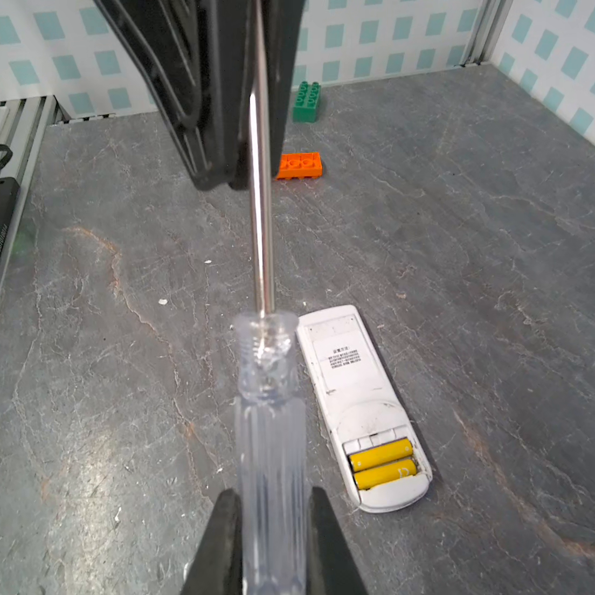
<question>left or right: gripper position relative to the orange brick at [299, 165] in the image?</question>
<answer>left</answer>
<question>Can you say whether the gripper must move left to come in line with the yellow battery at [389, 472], which is not moving?</question>
<answer>no</answer>
<question>Relative to the orange brick at [299, 165], is the yellow battery farther from or closer to the camera?</question>
<answer>closer</answer>
<question>The orange brick at [299, 165] remains still. In the picture, must the yellow battery travel down or up to get to it?</question>
<answer>up</answer>
